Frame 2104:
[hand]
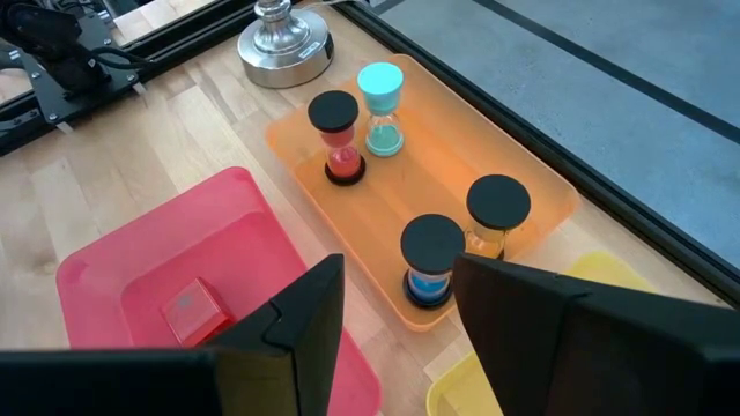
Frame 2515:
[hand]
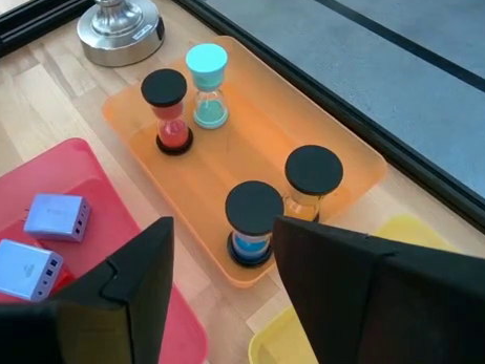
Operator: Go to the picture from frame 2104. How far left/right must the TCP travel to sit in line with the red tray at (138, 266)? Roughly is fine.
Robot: My estimate is 25 centimetres to the left.
